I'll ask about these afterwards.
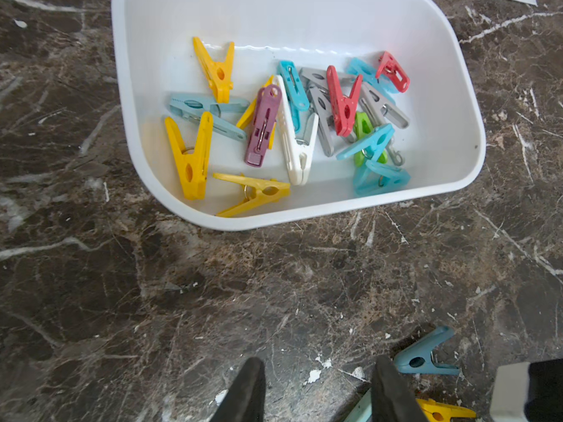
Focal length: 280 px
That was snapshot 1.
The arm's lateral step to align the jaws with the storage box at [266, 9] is 37 mm to the left.
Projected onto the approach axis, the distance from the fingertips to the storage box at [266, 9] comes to 191 mm.
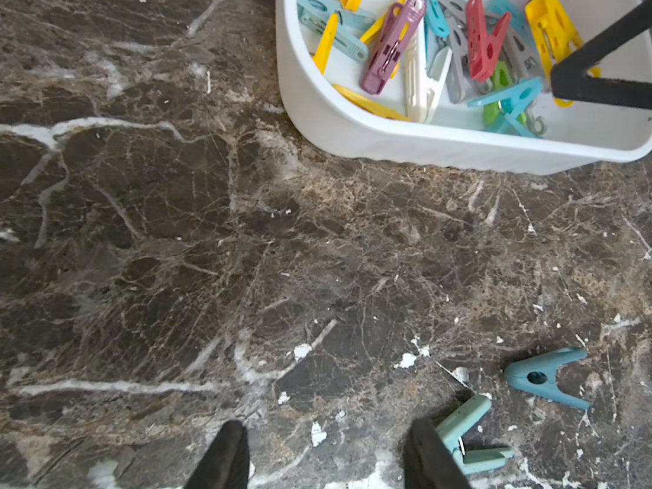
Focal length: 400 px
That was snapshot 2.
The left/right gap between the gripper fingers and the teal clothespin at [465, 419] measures 77 mm to the right.
